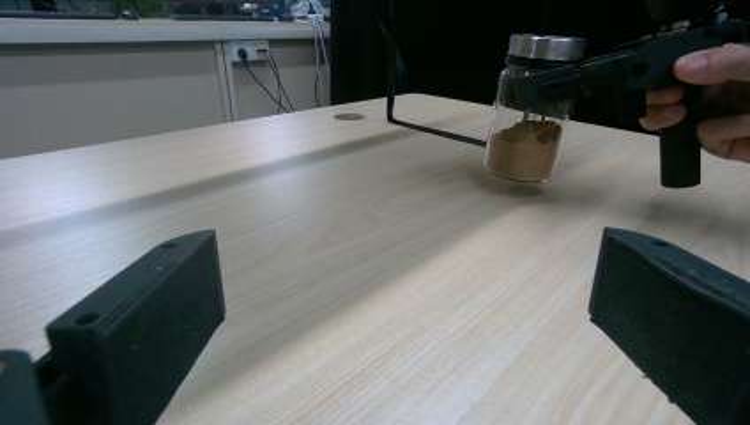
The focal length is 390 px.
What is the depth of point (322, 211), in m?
0.301
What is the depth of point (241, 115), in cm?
169.0
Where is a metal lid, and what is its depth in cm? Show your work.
Pixel: (551, 48)
Edges: (510, 45), (582, 50)
Size in pixels = sqrt((582 - 510)^2 + (50 - 45)^2) = 72 px
Real size ≈ 5.0 cm
Depth = focal length * real size / size in pixels = 390 * 5.0 / 72 = 27.1 cm
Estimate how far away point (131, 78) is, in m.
1.383
